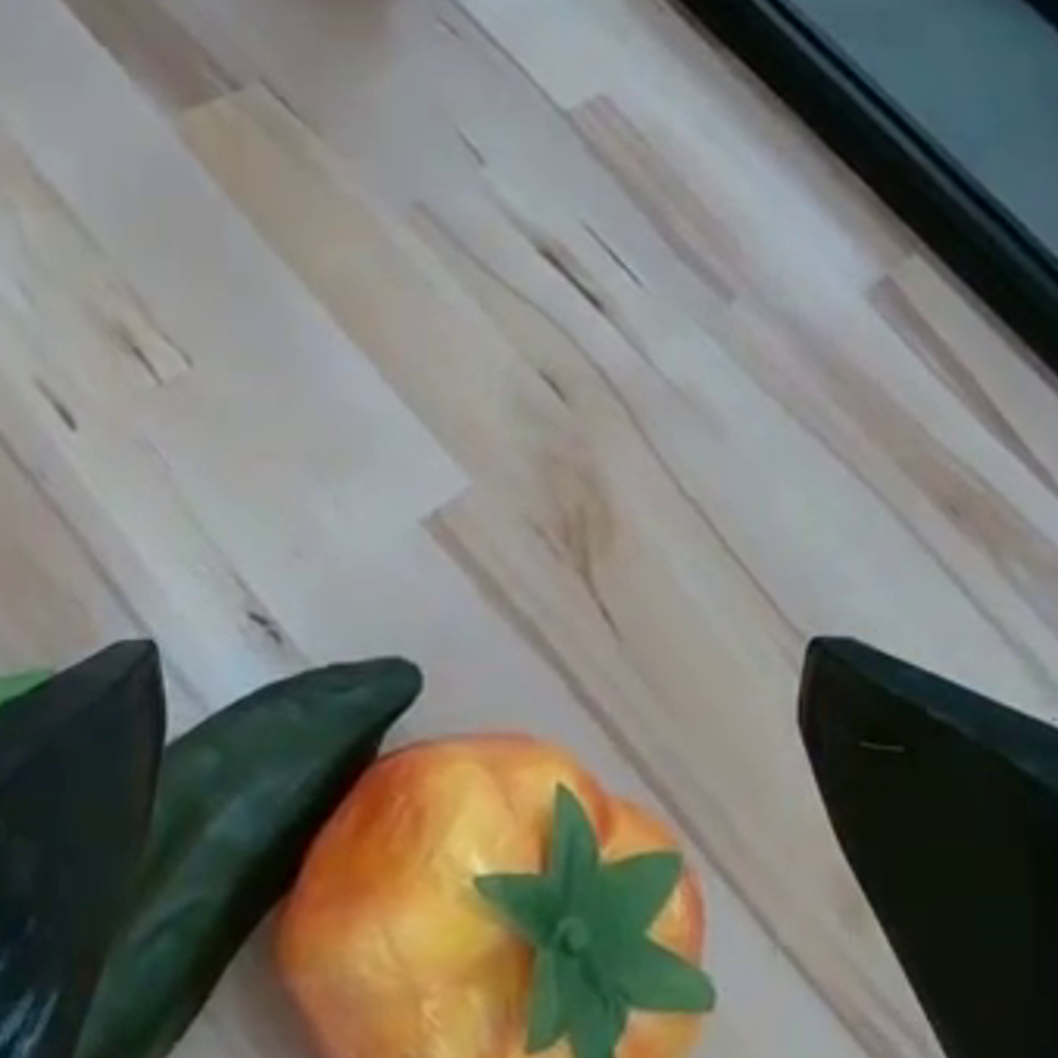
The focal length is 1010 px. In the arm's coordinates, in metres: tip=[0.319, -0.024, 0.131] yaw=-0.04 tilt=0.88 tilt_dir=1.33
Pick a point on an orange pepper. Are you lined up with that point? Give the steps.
Orange pepper: pixel (401, 956)
Going straight down, the gripper lands at: (333, 845)
Error right in the image: about 0.010 m
Error up in the image: about -0.021 m
Image right, in the arm's axes = (cos(yaw), sin(yaw)) = (cos(-0.04), sin(-0.04)) = (0.999, -0.040)
Image up, in the arm's axes = (-sin(yaw), cos(yaw)) = (0.040, 0.999)
Move = error right * image right + error up * image up = 0.010 * (0.999, -0.040) + (-0.021) * (0.040, 0.999) = (0.009, -0.021) m
Target = tip + move = (0.319, -0.024) + (0.009, -0.021) = (0.328, -0.045) m
Length of the move = sqrt(0.009^2 + (-0.021)^2) = 0.023 m
Lined up (within 0.02 m)? 0.023 >= 0.02, so no
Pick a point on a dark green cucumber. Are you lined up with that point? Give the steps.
Dark green cucumber: pixel (263, 769)
Going straight down, the gripper lands at: (333, 845)
Error right in the image: about -0.012 m
Error up in the image: about 0.018 m
Image right, in the arm's axes = (cos(yaw), sin(yaw)) = (cos(-0.04), sin(-0.04)) = (0.999, -0.040)
Image up, in the arm's axes = (-sin(yaw), cos(yaw)) = (0.040, 0.999)
Move = error right * image right + error up * image up = -0.012 * (0.999, -0.040) + 0.018 * (0.040, 0.999) = (-0.011, 0.018) m
Target = tip + move = (0.319, -0.024) + (-0.011, 0.018) = (0.308, -0.006) m
Length of the move = sqrt((-0.011)^2 + 0.018^2) = 0.021 m
Lined up (within 0.02 m)? 0.021 >= 0.02, so no
